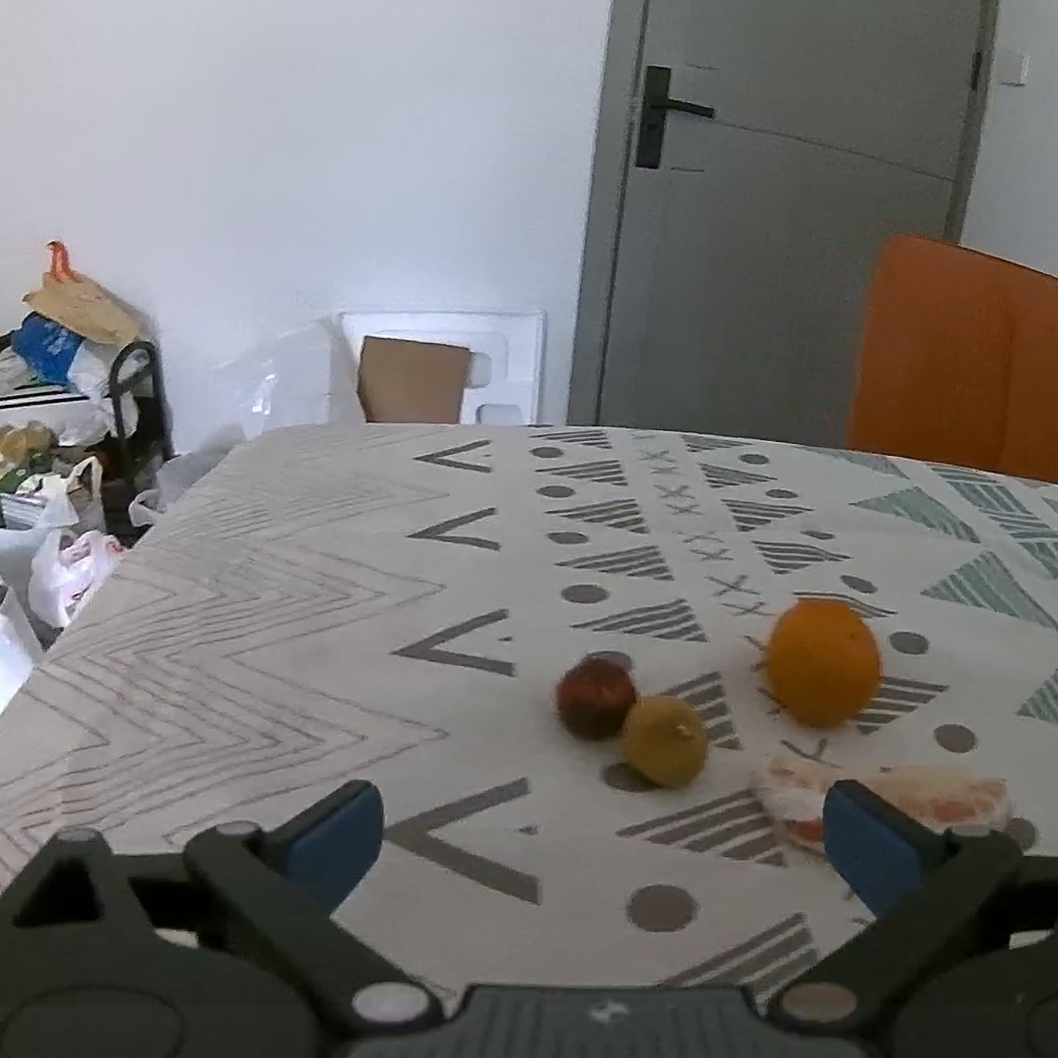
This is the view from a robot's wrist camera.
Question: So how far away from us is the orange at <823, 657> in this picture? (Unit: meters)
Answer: I'd estimate 0.236 meters.

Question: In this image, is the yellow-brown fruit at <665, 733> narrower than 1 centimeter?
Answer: No.

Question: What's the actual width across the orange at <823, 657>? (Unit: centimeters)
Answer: I'd estimate 4.0 centimeters.

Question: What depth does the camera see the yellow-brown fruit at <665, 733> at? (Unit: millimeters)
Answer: Close to 214 millimeters.

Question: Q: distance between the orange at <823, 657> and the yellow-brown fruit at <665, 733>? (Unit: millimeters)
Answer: It comes to 63 millimeters.

